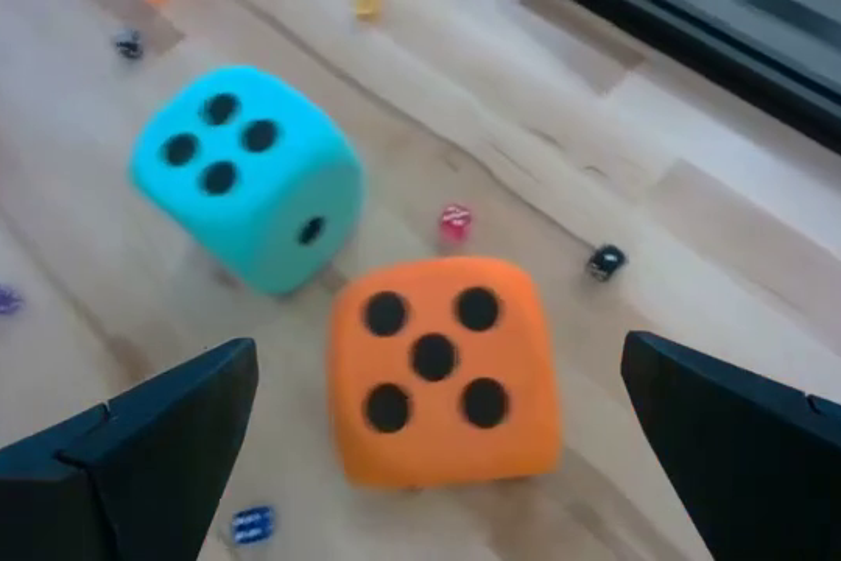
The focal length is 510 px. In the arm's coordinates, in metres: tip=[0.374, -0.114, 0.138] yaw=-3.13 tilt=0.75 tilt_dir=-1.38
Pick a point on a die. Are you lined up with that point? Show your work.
Die: pixel (438, 371)
Spot straight below the gripper: (468, 405)
Error right in the picture ≈ -0.010 m
Error up in the picture ≈ 0.012 m
Picture right, in the arm's axes = (cos(yaw), sin(yaw)) = (cos(-3.13), sin(-3.13)) = (-1.000, -0.012)
Picture up, in the arm's axes = (-sin(yaw), cos(yaw)) = (0.012, -1.000)
Move = error right × picture right + error up × picture up = -0.010 × (-1.000, -0.012) + 0.012 × (0.012, -1.000) = (0.010, -0.012) m
New position = tip + move = (0.374, -0.114) + (0.010, -0.012) = (0.384, -0.126) m
Length of the move = √(0.010² + (-0.012)²) = 0.016 m
Lined up (within 0.02 m)? 0.016 < 0.02, so yes
